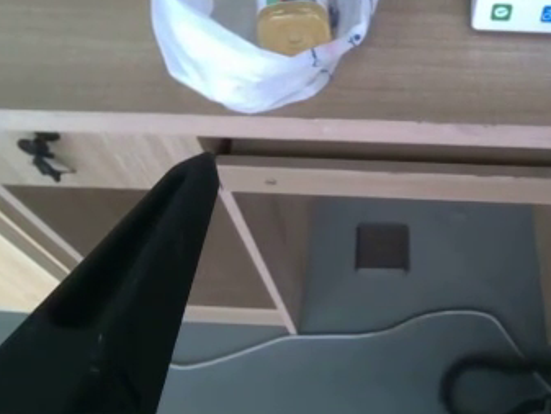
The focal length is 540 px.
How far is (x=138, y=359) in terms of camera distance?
0.095 m

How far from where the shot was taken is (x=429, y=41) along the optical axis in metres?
0.487

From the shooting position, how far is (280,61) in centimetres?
39.6

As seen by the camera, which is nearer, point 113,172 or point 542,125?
point 542,125

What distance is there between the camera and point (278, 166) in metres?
0.558

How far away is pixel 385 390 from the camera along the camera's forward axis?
1.018 m

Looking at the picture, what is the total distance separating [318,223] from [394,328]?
0.956 feet

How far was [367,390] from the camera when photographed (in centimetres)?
102.4

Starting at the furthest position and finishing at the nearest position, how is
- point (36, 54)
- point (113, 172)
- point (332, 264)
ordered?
point (332, 264) → point (113, 172) → point (36, 54)

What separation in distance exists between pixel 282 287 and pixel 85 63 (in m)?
0.520

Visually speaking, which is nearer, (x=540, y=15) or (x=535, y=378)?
(x=540, y=15)

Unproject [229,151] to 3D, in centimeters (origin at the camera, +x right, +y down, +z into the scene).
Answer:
(-4.7, -5.9, 60.1)

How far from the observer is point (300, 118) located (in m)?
0.459

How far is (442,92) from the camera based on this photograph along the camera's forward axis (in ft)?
1.482

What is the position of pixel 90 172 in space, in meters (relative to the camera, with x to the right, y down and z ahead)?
(-0.191, -0.036, 0.614)

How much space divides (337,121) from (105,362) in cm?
39.0

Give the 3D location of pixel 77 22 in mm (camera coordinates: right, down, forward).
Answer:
(-190, -181, 566)

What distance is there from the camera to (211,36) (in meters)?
0.398

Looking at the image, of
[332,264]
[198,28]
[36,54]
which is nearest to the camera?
[198,28]

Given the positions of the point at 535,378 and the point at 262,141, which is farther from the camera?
the point at 535,378

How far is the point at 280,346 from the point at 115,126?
27.73 inches

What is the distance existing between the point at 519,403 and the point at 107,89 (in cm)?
88.7

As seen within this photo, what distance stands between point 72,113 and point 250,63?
186 mm
